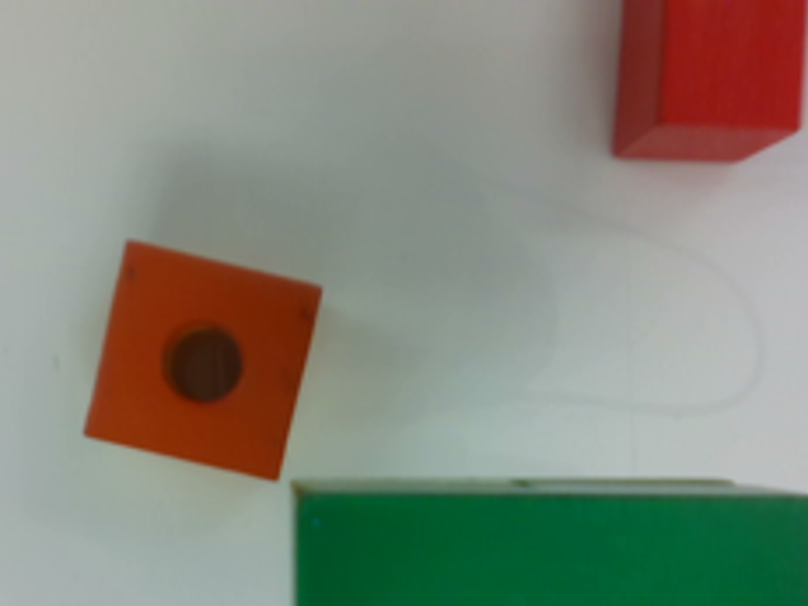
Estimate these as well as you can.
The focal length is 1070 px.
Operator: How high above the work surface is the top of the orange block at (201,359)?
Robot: 3.3 cm
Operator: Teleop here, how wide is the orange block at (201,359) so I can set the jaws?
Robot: 3.6 cm
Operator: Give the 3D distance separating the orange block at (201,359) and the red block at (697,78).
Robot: 10.5 cm
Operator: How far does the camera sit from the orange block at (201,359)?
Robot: 20.2 cm
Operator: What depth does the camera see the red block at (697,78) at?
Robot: 20.0 cm
